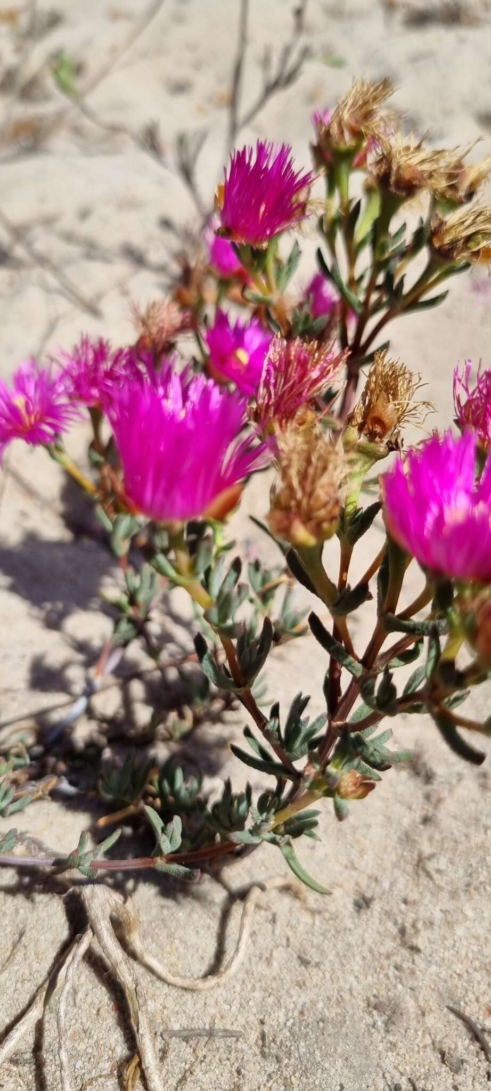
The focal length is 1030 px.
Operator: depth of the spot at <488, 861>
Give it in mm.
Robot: The spot at <488, 861> sits about 352 mm away.
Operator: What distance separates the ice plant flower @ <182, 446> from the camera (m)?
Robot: It's about 0.244 m away.
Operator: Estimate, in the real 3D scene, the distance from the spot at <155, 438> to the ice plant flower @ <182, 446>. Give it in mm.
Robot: Approximately 8 mm.
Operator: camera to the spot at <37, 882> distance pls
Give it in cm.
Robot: The depth is 35.3 cm.
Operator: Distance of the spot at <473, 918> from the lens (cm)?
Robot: Close to 33.8 cm.
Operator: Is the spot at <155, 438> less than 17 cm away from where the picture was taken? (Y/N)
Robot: N.
